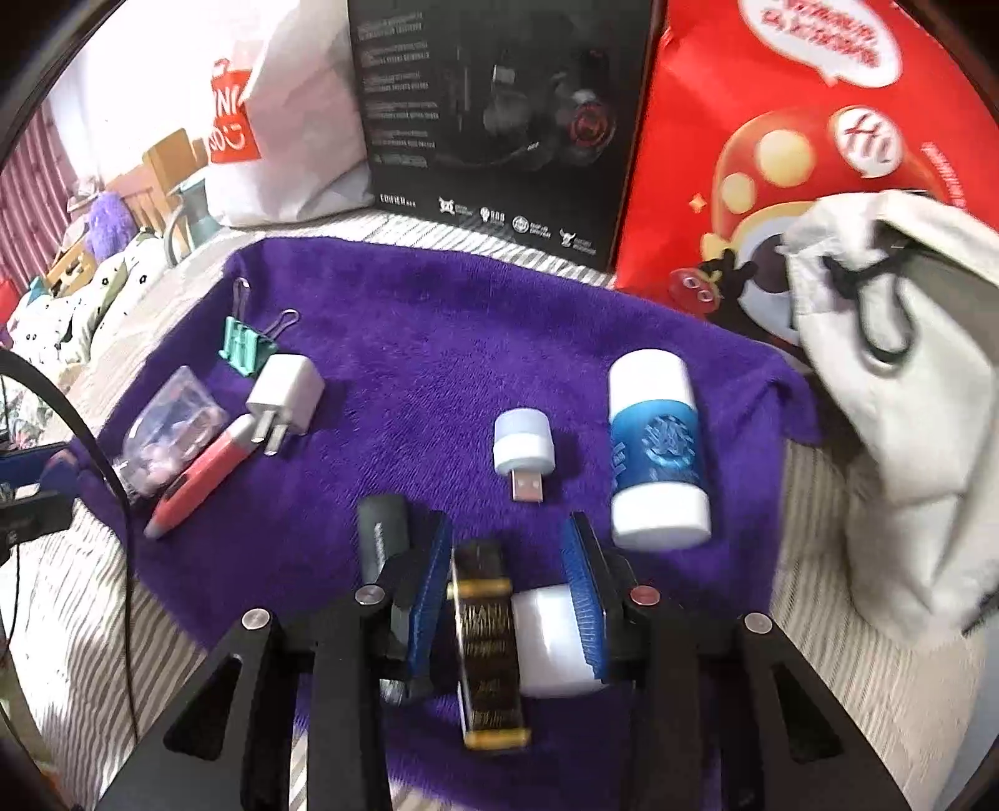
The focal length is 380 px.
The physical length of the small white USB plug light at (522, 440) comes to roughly 3.6 cm.
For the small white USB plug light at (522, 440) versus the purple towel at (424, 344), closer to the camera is the small white USB plug light.
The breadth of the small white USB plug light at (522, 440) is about 2.3 cm.
